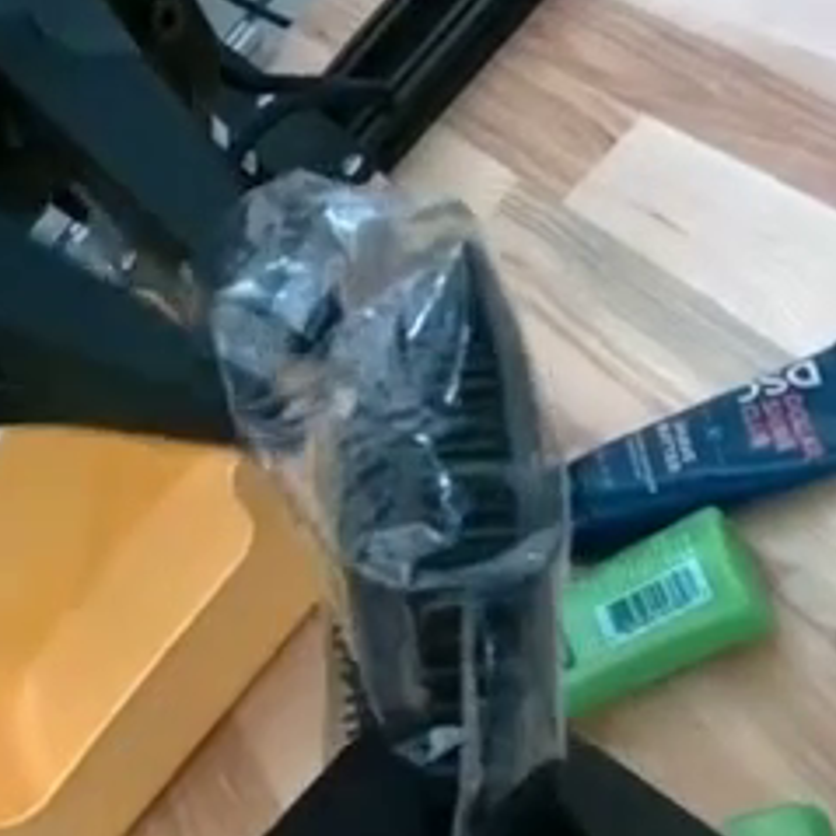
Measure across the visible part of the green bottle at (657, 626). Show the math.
Physical span ≈ 3.6 cm
Endpoints: (625, 551), (676, 670)
Span in pixels = sqrt((676 - 625)^2 + (670 - 551)^2) = 129 px
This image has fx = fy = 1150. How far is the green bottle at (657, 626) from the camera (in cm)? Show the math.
Depth = focal length * physical span / span in pixels = 1150 * 3.6 / 129 = 32.1 cm
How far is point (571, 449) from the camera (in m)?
0.382
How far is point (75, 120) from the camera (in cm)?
11.2
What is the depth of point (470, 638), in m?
0.090
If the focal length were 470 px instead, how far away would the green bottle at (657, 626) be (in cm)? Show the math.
Depth = focal length * physical span / span in pixels = 470 * 3.6 / 129 = 13.1 cm
